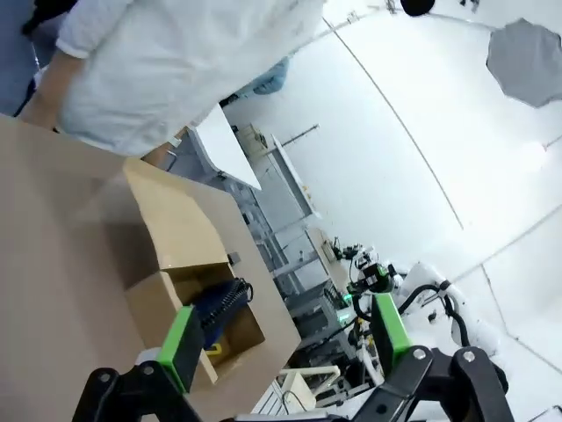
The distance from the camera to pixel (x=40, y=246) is 0.33 metres.
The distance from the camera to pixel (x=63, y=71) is 0.41 metres.
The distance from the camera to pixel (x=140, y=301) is 0.43 metres.
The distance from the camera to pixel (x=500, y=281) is 3.62 metres.
